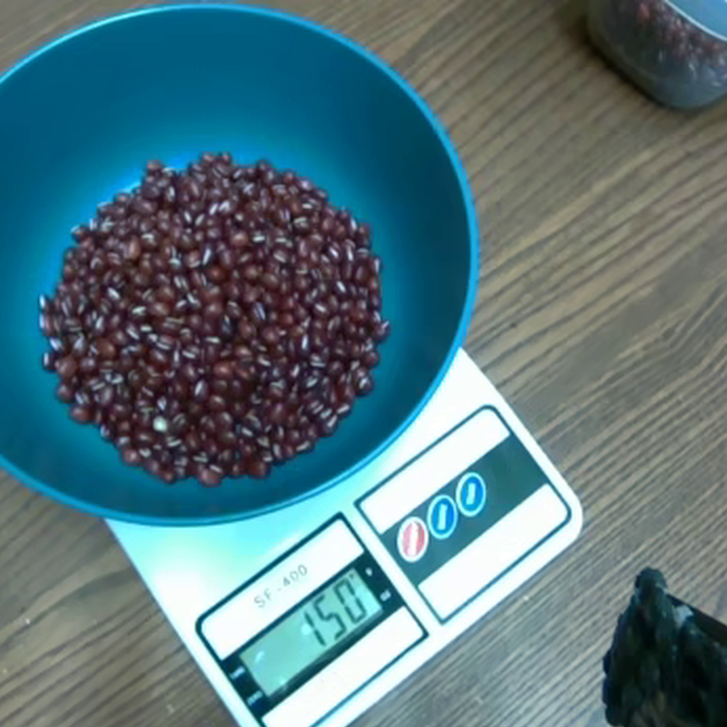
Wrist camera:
claw tip to the scale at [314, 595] distance (mm) ... 165
claw tip to the blue bowl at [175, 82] distance (mm) ... 210
